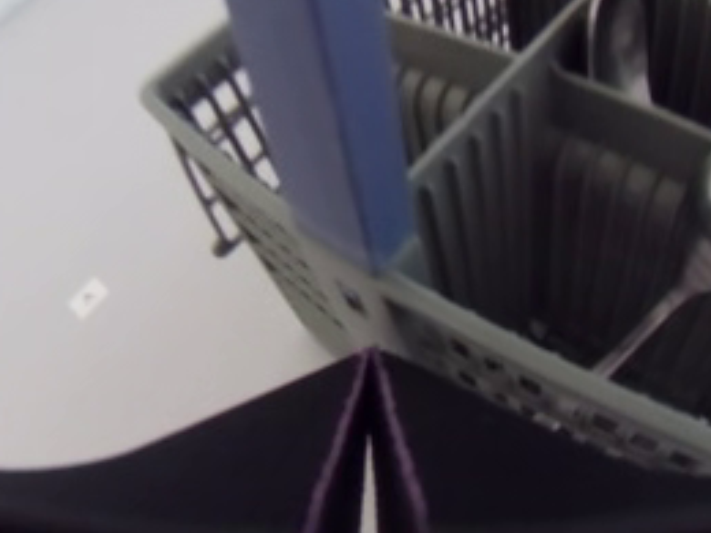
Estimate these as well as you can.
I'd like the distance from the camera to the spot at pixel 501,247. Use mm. 152
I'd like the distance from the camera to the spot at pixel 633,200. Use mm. 128
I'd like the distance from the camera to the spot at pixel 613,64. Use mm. 133
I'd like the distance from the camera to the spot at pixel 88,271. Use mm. 273
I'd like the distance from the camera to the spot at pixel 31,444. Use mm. 228
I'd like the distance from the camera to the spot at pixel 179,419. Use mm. 220
